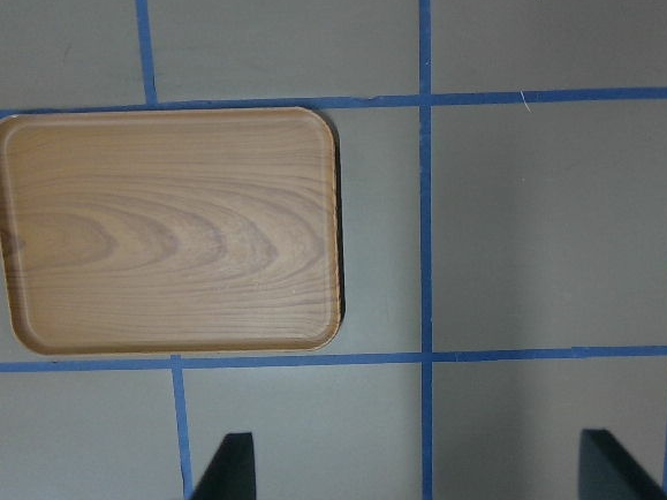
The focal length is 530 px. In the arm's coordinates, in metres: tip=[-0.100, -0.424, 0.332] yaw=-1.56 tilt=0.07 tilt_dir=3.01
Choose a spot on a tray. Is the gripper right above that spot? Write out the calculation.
Tray: pixel (163, 230)
Going straight down, the gripper lands at: (388, 251)
Error right in the image ≈ -0.208 m
Error up in the image ≈ 0.021 m
Image right, in the arm's axes = (cos(yaw), sin(yaw)) = (cos(-1.56), sin(-1.56)) = (0.011, -1.000)
Image up, in the arm's axes = (-sin(yaw), cos(yaw)) = (1.000, 0.011)
Move = error right × image right + error up × image up = -0.208 × (0.011, -1.000) + 0.021 × (1.000, 0.011) = (0.019, 0.208) m
Goal = tip + move = (-0.100, -0.424) + (0.019, 0.208) = (-0.081, -0.216) m
Length of the move = √(0.019² + 0.208²) = 0.209 m
Lined up (within 0.02 m)? 0.209 ≥ 0.02, so no
